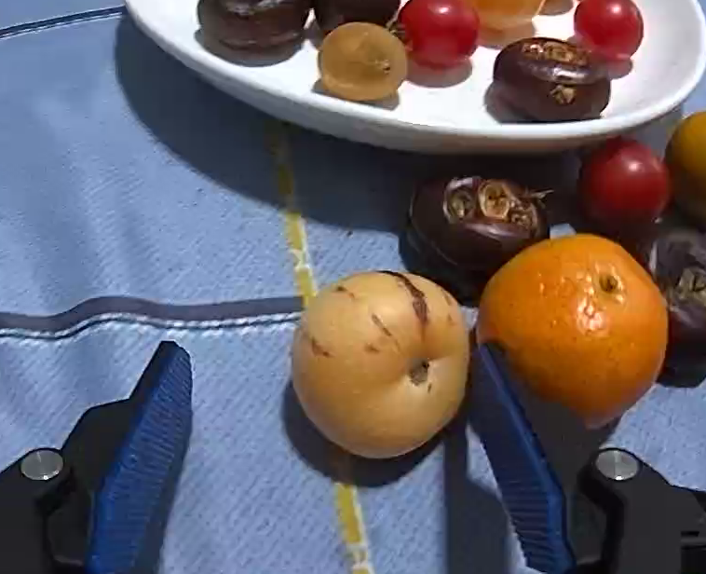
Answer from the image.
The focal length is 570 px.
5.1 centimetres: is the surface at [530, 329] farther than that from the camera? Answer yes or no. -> Yes.
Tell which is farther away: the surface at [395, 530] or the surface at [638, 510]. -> The surface at [395, 530].
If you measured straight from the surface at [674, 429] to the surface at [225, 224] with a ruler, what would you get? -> ~14.3 centimetres.
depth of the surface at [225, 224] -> ~16.7 centimetres.
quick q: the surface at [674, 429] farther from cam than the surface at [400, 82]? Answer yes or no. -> No.
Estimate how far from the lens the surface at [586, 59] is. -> ~17.0 centimetres.
